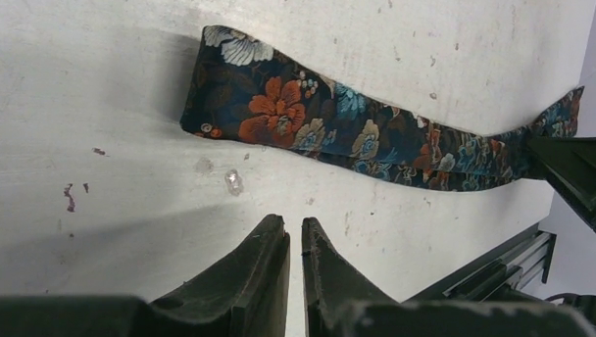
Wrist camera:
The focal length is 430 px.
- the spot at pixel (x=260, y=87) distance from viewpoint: 6.0 inches
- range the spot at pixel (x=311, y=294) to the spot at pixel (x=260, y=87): 3.5 inches
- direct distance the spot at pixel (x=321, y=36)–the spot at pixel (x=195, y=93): 3.1 inches
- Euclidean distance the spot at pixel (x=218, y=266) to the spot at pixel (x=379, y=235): 7.6 inches
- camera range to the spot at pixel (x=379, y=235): 10.8 inches
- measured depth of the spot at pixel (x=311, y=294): 3.1 inches
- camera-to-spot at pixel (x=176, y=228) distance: 6.2 inches
